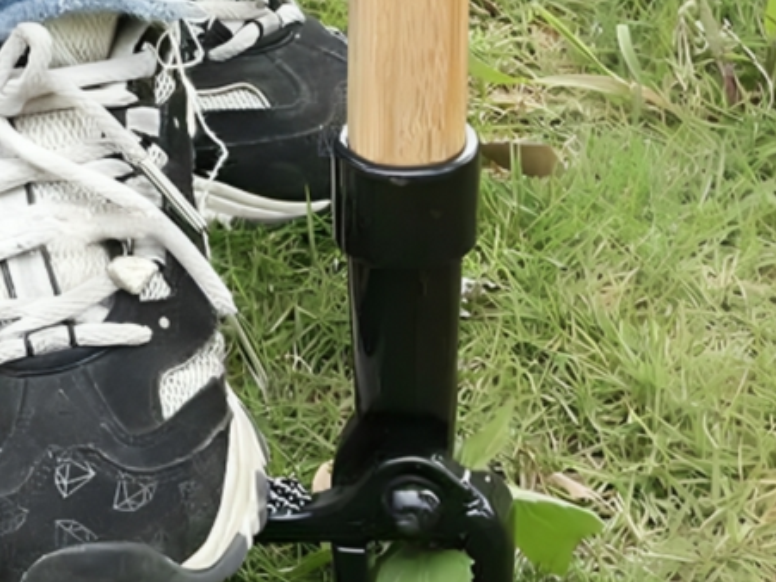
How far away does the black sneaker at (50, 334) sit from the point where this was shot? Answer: 68.2 centimeters
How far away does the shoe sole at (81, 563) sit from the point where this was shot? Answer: 64.2 centimeters
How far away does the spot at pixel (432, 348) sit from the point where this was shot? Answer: 66.1 centimeters
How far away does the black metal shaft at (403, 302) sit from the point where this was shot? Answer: 65.4 centimeters
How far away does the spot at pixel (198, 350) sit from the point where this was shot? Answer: 70.1 centimeters
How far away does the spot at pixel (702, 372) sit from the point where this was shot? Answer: 79.5 centimeters
